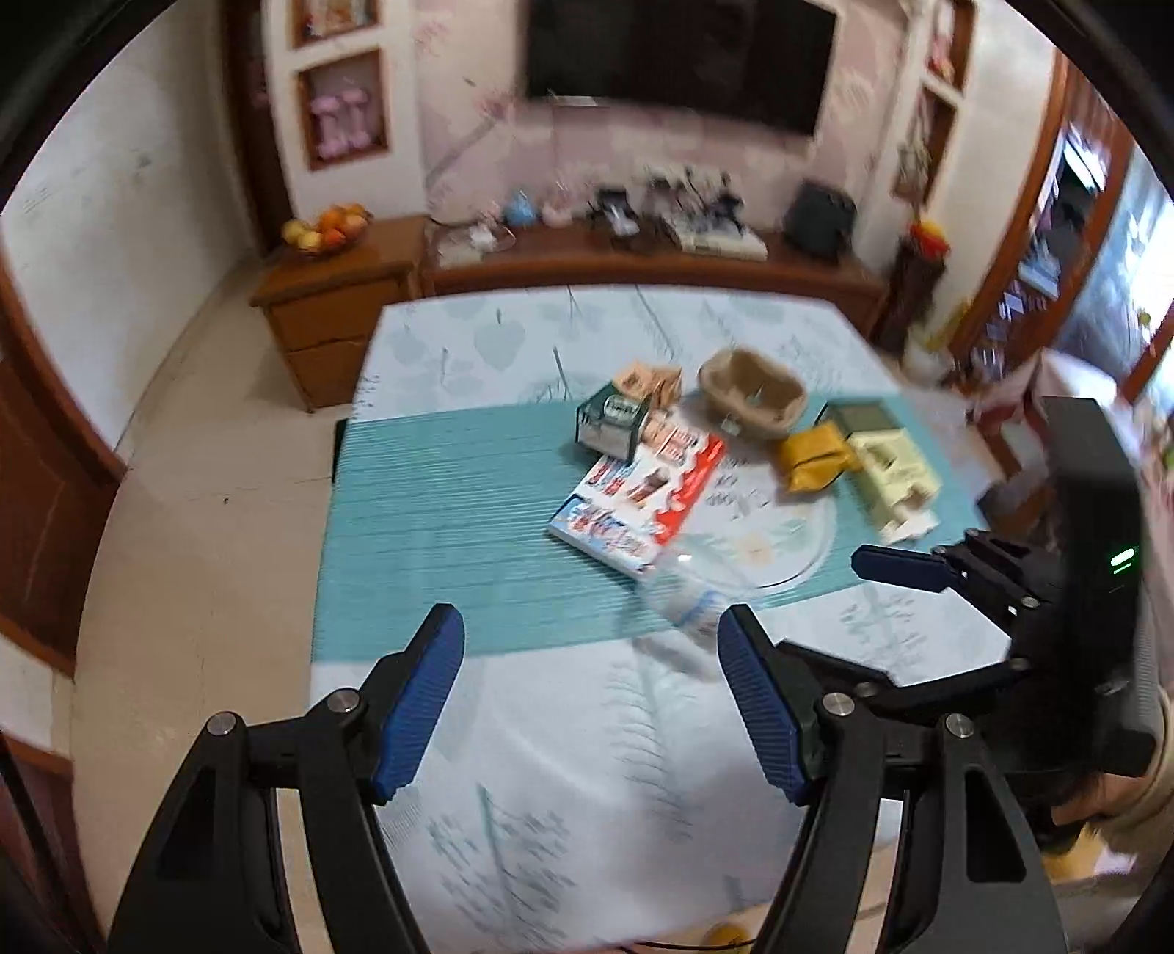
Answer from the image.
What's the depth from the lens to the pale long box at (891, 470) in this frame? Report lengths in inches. I'd estimate 14.2 in.
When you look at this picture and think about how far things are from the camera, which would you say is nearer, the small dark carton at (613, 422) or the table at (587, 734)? The nearer one is the table.
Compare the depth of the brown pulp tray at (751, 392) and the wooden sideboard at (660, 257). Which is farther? Farther: the wooden sideboard
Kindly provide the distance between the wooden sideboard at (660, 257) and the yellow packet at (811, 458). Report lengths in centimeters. 112.9 cm
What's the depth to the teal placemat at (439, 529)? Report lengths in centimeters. That's 33.5 cm.
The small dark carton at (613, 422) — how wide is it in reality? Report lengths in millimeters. Somewhere near 53 mm.
